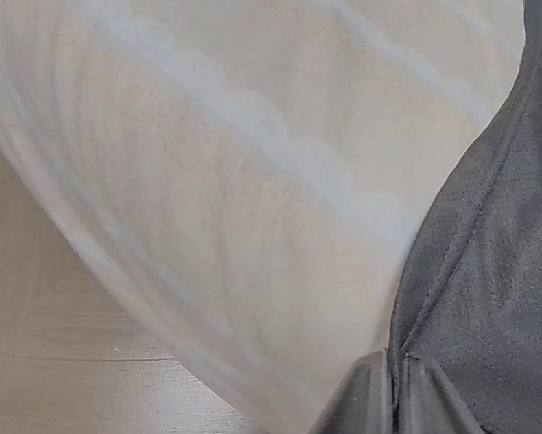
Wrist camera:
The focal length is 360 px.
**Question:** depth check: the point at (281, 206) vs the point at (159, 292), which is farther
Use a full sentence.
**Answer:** Between the point at (281, 206) and the point at (159, 292), the one lying at greater depth is the point at (159, 292).

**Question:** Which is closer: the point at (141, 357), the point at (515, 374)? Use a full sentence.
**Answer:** The point at (141, 357) and the point at (515, 374) differ in depth, and the closer of them is the point at (515, 374).

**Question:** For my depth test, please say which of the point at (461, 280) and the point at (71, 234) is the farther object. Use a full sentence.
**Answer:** In terms of distance to the camera, between the point at (461, 280) and the point at (71, 234) the larger belongs to the point at (71, 234).

